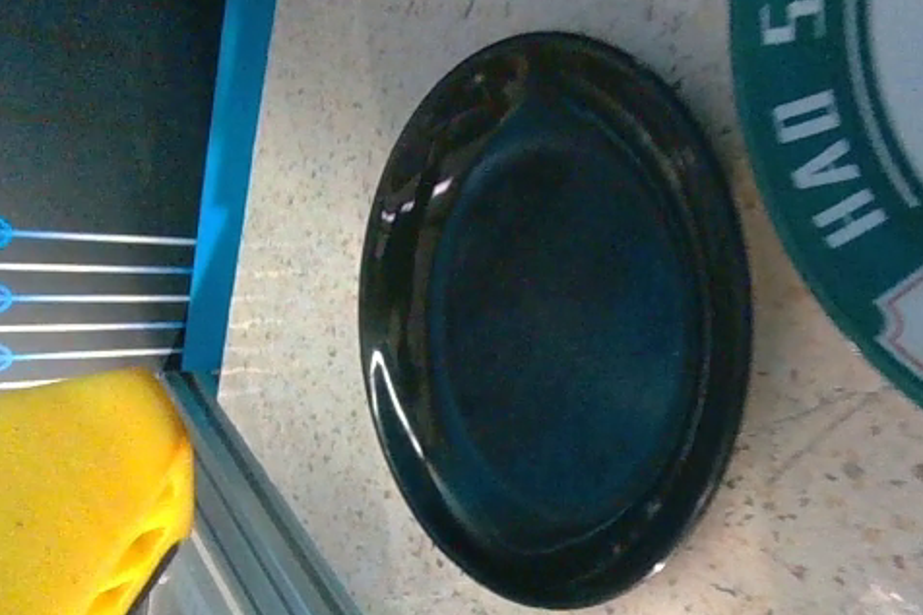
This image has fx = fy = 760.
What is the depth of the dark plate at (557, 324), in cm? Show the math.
True size ≈ 14.4 cm
Edges: (554, 33), (554, 606)
Apparent size = 606 - 33 = 573 px
Depth = focal length * true size / apparent size = 760 * 14.4 / 573 = 19.1 cm
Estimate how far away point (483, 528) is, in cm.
22.8
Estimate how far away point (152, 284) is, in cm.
43.6
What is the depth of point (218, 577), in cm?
43.3
